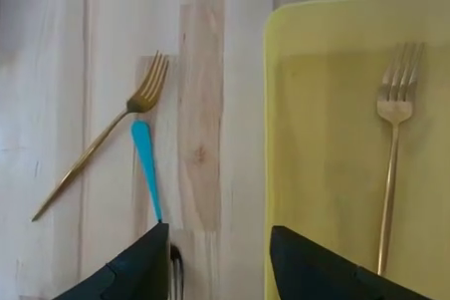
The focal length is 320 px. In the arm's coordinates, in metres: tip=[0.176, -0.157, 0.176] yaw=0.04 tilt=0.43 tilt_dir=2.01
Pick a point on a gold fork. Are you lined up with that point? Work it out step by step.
Gold fork: pixel (143, 100)
Going straight down, the gripper lands at: (240, 211)
Gap right in the image ≈ -0.092 m
Gap up in the image ≈ 0.109 m
Image right, in the arm's axes = (cos(yaw), sin(yaw)) = (cos(0.04), sin(0.04)) = (0.999, 0.040)
Image up, in the arm's axes = (-sin(yaw), cos(yaw)) = (-0.040, 0.999)
Move = gap right · image right + gap up · image up = -0.092 · (0.999, 0.040) + 0.109 · (-0.040, 0.999) = (-0.096, 0.105) m
Goal = tip + move = (0.176, -0.157) + (-0.096, 0.105) = (0.080, -0.052) m
Distance to move = √((-0.096)² + 0.105²) = 0.142 m
Lined up (within 0.02 m)? 0.142 ≥ 0.02, so no
